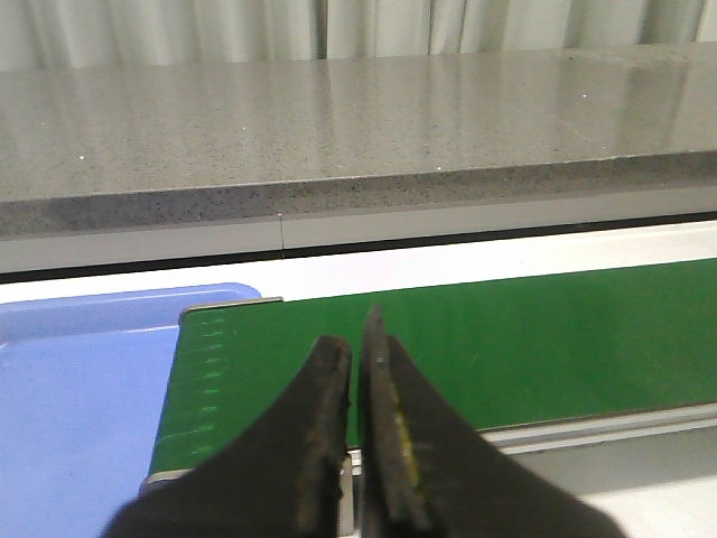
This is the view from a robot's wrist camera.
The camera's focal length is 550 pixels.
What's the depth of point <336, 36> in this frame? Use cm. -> 106.4 cm
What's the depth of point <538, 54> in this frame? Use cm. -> 111.8 cm
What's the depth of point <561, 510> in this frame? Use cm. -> 6.0 cm
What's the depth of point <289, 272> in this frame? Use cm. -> 59.8 cm
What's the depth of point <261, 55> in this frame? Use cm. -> 109.3 cm
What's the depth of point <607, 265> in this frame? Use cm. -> 59.2 cm
